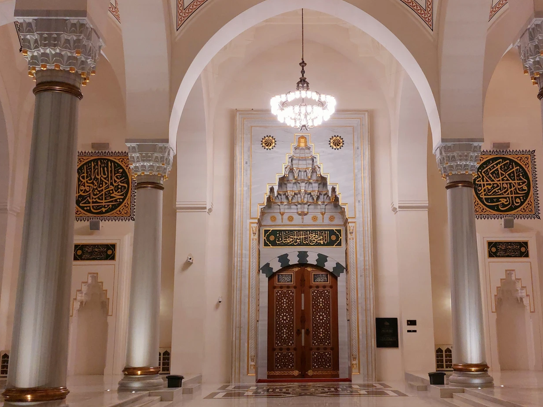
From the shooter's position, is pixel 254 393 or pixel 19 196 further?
pixel 19 196

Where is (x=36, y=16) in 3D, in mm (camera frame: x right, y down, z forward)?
(-1490, -1186, 4347)

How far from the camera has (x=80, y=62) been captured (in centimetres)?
445

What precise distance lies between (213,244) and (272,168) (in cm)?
152

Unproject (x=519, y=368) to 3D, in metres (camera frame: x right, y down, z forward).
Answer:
(3.84, 2.55, 10.31)

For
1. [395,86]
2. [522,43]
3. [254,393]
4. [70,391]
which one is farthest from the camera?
[395,86]

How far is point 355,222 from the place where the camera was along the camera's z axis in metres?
10.5

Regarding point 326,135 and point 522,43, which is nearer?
point 522,43

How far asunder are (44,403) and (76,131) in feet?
5.56

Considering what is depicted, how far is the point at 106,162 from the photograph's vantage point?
11.0 metres

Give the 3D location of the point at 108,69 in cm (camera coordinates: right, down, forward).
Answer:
(-260, -216, 1096)

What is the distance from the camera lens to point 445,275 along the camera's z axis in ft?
34.6

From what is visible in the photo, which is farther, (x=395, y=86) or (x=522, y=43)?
(x=395, y=86)

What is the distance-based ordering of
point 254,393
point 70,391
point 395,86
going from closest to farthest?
point 70,391, point 254,393, point 395,86

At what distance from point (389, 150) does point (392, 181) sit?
540 millimetres

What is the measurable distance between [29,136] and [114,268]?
2404 millimetres

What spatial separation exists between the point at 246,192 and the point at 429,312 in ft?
10.9

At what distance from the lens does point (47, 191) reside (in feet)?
13.8

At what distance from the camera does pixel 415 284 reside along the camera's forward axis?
997 centimetres

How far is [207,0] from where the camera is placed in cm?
722

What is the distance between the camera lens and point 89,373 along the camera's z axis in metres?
10.6

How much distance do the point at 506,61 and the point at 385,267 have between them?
154 inches

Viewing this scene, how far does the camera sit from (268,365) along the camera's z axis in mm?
10341
